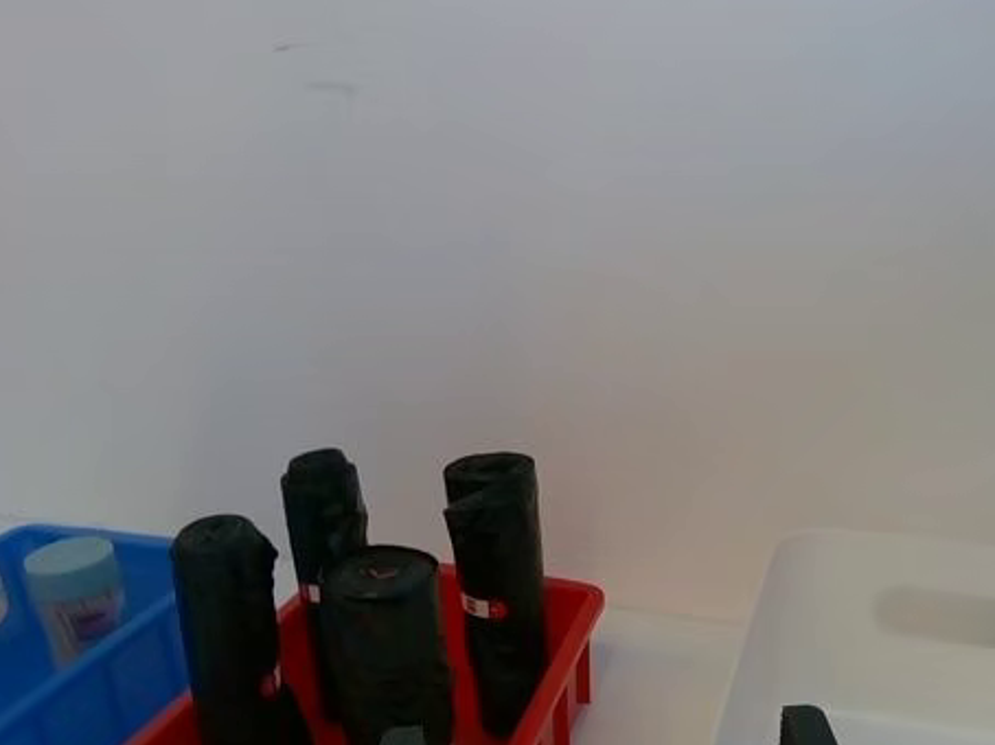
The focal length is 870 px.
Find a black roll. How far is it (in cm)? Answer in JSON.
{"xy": [492, 489], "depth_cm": 42.7}
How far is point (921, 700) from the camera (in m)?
0.485
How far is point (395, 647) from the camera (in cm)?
32.8
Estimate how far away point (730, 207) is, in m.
0.503
